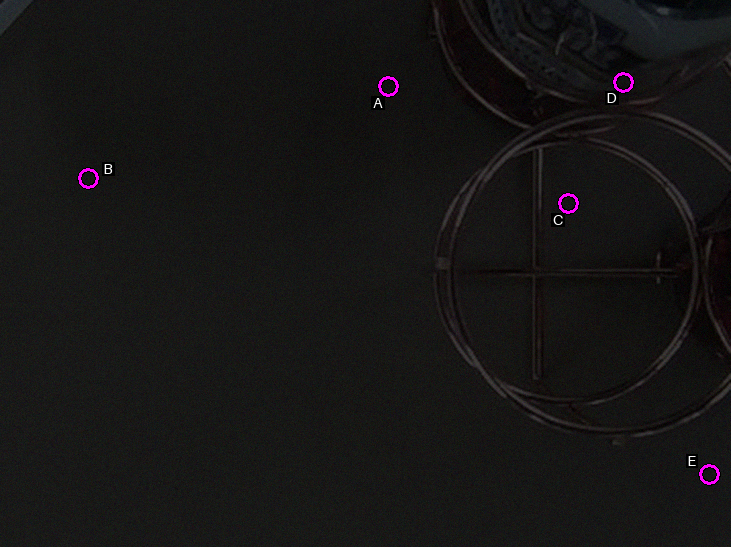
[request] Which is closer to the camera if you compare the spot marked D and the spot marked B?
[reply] The spot marked D.
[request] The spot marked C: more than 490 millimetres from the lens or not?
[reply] No.
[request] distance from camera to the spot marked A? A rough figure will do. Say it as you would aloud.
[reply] Three hundred sixty-two millimetres.
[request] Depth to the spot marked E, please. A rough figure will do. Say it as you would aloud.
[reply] Three hundred sixty millimetres.
